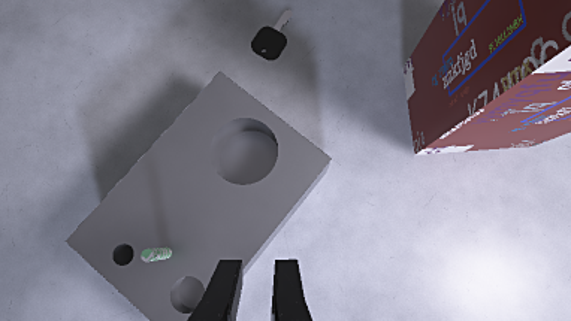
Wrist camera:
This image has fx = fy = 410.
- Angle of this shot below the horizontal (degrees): 80
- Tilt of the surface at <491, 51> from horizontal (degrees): 90
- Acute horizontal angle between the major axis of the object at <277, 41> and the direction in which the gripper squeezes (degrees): 59
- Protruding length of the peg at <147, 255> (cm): 3.2
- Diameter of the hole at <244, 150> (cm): 4.4
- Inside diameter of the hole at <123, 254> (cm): 1.3
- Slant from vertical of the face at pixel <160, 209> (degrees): 90
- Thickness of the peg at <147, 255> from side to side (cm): 0.7
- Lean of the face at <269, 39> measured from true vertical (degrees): 90
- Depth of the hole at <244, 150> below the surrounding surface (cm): 3.3
